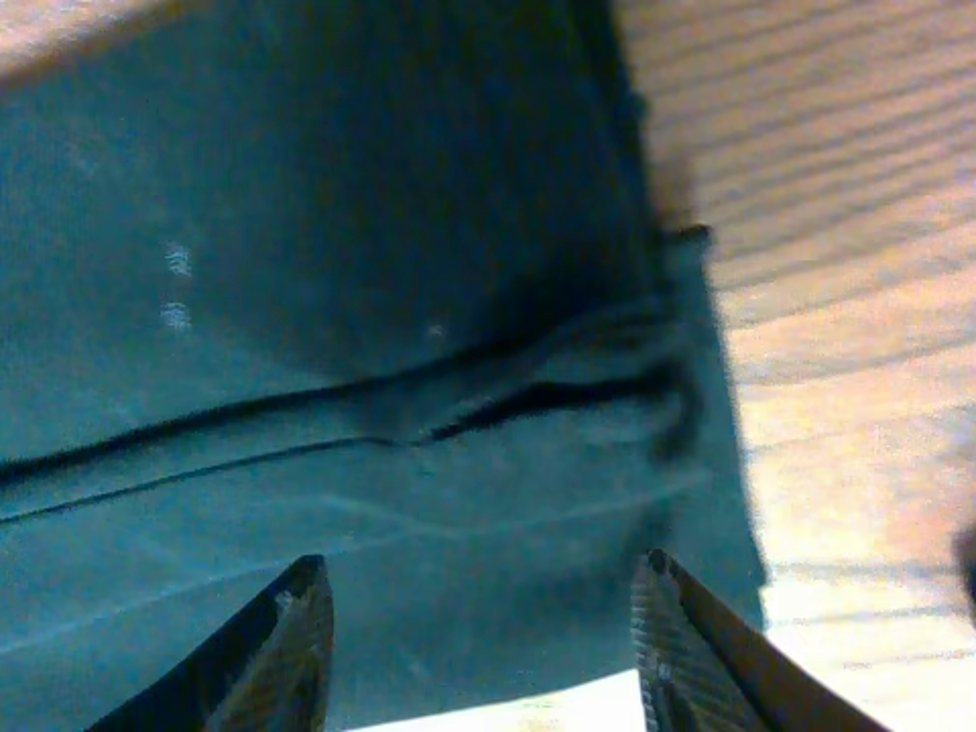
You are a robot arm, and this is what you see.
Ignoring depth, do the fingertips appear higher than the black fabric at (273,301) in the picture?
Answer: No
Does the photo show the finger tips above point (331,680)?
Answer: Yes
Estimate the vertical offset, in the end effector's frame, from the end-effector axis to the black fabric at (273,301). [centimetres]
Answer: 2.8cm up
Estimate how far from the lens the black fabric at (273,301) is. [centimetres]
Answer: Approximately 13.1cm
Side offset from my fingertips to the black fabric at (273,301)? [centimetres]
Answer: 4.1cm left
